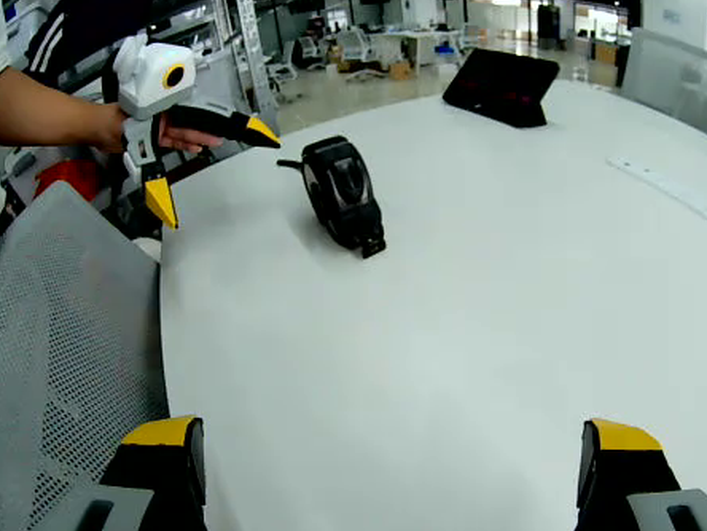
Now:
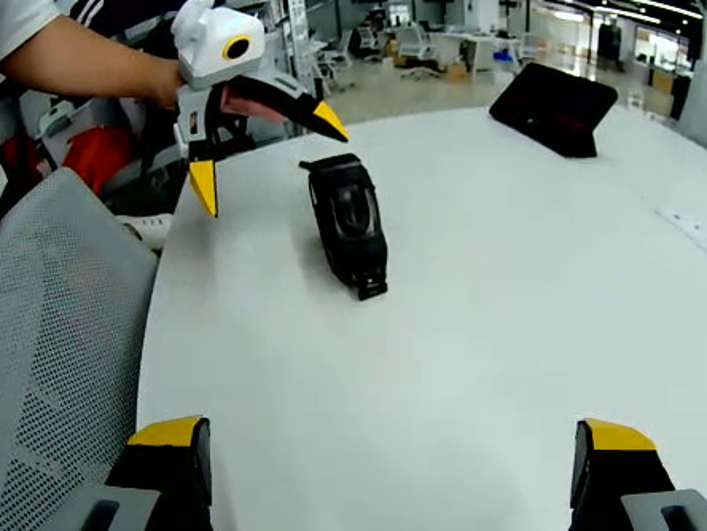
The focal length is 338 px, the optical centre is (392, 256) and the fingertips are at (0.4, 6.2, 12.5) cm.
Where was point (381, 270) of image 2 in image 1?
[379, 230]
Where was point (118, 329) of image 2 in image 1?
[132, 333]
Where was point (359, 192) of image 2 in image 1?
[353, 162]
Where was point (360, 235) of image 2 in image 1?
[357, 201]
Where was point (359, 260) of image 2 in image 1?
[358, 224]
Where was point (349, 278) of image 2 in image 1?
[351, 241]
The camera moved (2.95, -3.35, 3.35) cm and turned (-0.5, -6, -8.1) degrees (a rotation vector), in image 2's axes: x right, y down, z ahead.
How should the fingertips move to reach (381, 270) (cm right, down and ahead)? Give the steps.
Match in image 1: (379, 230)
Lens distortion: small
With the camera's turn undone = (379, 230) rotated by (0.5, 6, 8.1) degrees = (418, 228)
Parallax in y = 228 - 270 = -42 px
Pixels from centre = 228 - 256 = -28 px
Depth = (focal length * move down - pixels from centre * move ahead) / parallax = (338 * (-3.35) - (-28) * 3.35) / (-42) = (-1132.3 - (-93.8)) / (-42) = -1038.5 / (-42) = 24.7 cm
Right of the camera = (x - centre x) * depth / focal length = (381 - 392) * 24.7 / 338 = -0.8 cm
Down from the camera = (y - centre y) * depth / focal length = (270 - 256) * 24.7 / 338 = 1.0 cm
From the fingertips = (right, down, depth) - fingertips = (-0.8, 1.0, 24.7) - (0.4, 6.2, 12.5) = (-1.2, -5.2, 12.2) cm
Between the fingers? no
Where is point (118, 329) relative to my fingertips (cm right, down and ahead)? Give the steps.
Match in image 1: (132, 333)
Lens distortion: too large to triangulate
Estimated depth: about 22.4 cm
Right of the camera: about -24.6 cm
Down from the camera: about 6.5 cm
From the fingertips = (right, down, depth) - fingertips = (-24.6, 6.5, 22.4) - (0.4, 6.2, 12.5) = (-25.0, 0.3, 9.9) cm
Between the fingers? no
